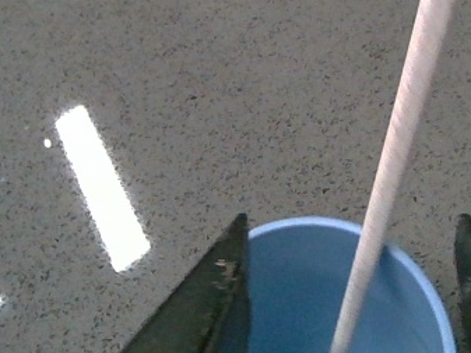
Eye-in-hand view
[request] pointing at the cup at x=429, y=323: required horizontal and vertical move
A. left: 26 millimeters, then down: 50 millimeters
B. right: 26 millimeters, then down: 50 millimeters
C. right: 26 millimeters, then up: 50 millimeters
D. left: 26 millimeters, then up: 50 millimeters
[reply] B.
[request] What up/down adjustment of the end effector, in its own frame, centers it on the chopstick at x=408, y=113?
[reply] Up: 19 millimeters
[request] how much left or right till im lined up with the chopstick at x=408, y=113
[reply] Right: 12 millimeters
